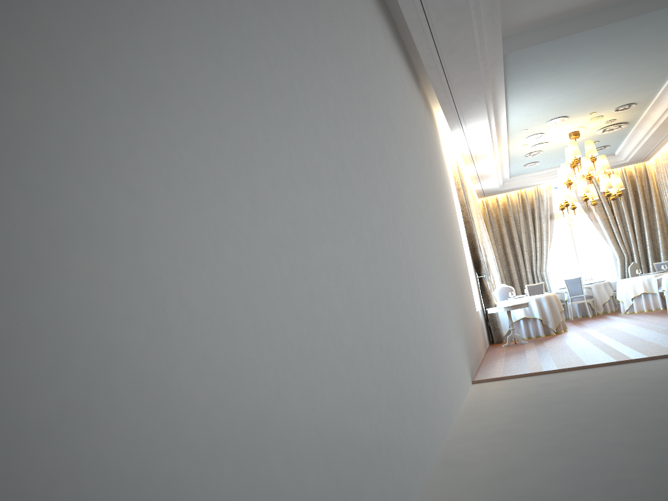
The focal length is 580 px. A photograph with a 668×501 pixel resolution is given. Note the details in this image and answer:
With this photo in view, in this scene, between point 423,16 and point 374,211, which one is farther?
point 423,16

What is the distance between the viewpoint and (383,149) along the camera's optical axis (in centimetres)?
449

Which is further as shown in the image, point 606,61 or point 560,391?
point 606,61

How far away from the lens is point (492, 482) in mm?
3327

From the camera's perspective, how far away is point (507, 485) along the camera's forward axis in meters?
3.24

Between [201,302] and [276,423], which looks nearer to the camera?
[201,302]

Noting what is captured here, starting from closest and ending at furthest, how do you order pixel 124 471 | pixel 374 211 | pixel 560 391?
pixel 124 471
pixel 374 211
pixel 560 391

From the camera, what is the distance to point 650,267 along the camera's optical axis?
54.8 feet

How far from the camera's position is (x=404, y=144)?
5.71m

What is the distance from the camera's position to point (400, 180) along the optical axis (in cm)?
499

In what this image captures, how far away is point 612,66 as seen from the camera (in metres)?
9.42

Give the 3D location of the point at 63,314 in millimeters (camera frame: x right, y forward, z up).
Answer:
(-469, 1004, -112)

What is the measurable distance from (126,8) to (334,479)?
1638mm

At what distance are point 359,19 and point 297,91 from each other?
2389 mm

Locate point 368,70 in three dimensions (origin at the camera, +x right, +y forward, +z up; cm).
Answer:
(27, 457, 142)

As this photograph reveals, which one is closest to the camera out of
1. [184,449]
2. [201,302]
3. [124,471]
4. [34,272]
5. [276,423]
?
[34,272]

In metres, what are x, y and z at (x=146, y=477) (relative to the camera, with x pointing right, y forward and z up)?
(-0.36, 1.12, -0.44)

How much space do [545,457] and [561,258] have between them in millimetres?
21862

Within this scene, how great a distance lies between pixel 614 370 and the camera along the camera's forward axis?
6.45 metres

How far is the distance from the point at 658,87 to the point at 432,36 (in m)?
6.57

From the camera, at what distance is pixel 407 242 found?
4.68 m

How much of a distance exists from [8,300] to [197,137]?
0.82 m

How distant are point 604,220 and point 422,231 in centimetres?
1347
